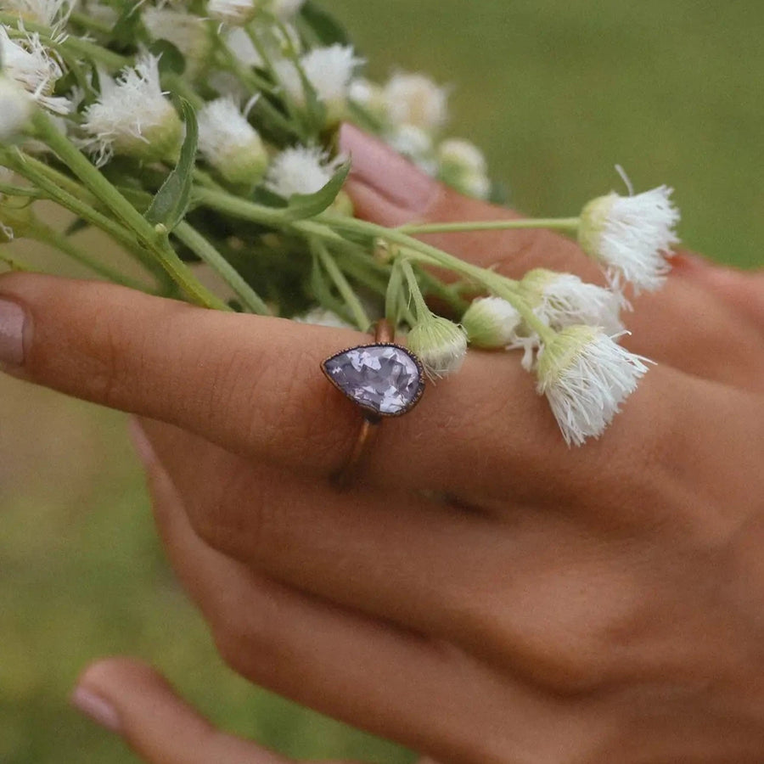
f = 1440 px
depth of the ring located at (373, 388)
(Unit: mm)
Around 160 mm
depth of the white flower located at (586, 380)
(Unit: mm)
Around 168 mm
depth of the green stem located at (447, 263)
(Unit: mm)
Around 170 mm
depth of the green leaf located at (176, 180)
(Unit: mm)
Around 158 mm
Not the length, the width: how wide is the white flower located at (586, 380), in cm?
Around 1.2 cm
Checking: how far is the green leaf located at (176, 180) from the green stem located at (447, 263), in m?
Around 0.033 m
